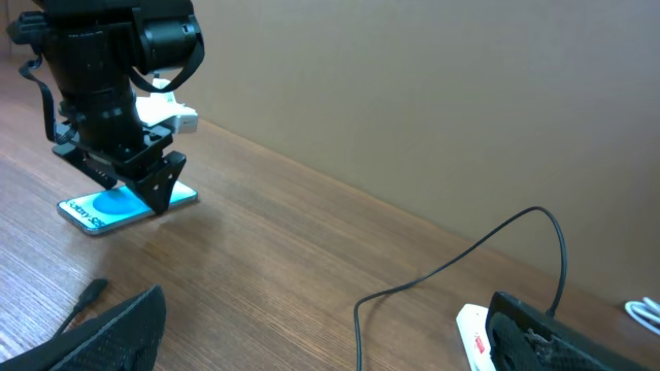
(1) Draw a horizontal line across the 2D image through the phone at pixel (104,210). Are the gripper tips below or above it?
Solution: The gripper tips appear below the phone at pixel (104,210) in the 2D image.
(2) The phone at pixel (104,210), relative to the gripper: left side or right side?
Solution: Left, judging by the image.
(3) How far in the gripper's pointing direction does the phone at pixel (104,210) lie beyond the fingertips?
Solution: Something like 10.0 in.
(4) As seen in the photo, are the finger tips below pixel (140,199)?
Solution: Yes.
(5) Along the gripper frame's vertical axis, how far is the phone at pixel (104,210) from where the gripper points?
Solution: Shift 4.4 in down.
